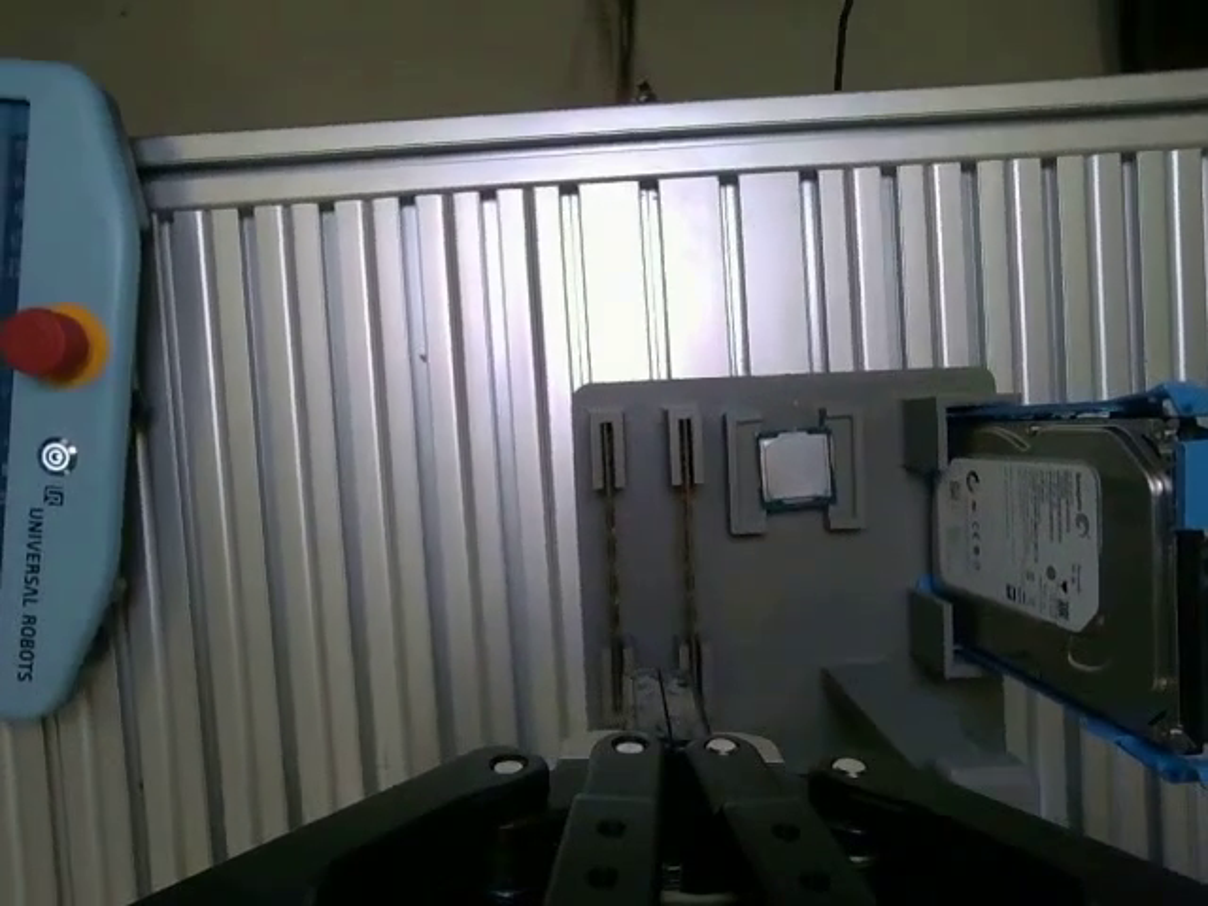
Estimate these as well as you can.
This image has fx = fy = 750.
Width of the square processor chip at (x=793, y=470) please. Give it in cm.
3.4 centimeters
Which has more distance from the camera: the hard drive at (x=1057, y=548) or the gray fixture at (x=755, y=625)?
the gray fixture
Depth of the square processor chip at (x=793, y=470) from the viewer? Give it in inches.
13.8 inches
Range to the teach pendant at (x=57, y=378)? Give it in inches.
12.8 inches
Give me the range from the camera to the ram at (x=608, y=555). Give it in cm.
36.1 centimeters
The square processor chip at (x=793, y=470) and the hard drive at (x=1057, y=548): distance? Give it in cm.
11.6 centimeters
